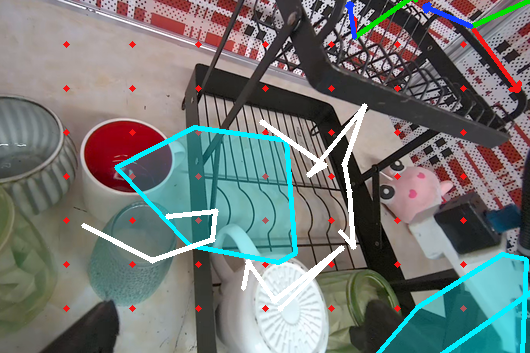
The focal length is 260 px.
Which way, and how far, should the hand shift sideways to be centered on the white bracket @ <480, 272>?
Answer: 0.162 m right, roughly.
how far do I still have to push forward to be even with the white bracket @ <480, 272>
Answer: The white bracket @ <480, 272>: 0.065 m.
